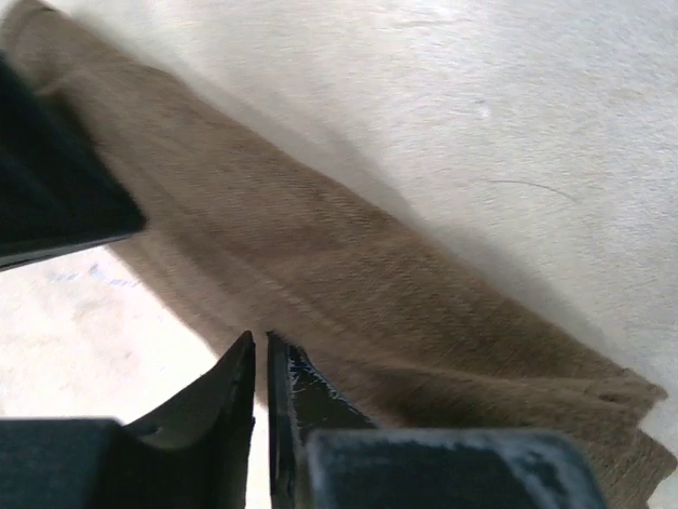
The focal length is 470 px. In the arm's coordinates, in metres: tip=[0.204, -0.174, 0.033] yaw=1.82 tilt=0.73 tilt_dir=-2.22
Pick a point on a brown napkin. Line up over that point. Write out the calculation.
Brown napkin: at (265, 253)
Going straight down, the gripper lands at: (307, 314)
Offset right in the picture ≈ -0.010 m
Offset up in the picture ≈ 0.024 m
Picture right, in the arm's axes = (cos(yaw), sin(yaw)) = (cos(1.82), sin(1.82)) = (-0.247, 0.969)
Picture up, in the arm's axes = (-sin(yaw), cos(yaw)) = (-0.969, -0.247)
Move = offset right × picture right + offset up × picture up = -0.010 × (-0.247, 0.969) + 0.024 × (-0.969, -0.247) = (-0.021, -0.016) m
Goal = tip + move = (0.204, -0.174) + (-0.021, -0.016) = (0.183, -0.190) m
Length of the move = √((-0.021)² + (-0.016)²) = 0.026 m
Already lined up (within 0.02 m)? 0.026 ≥ 0.02, so no
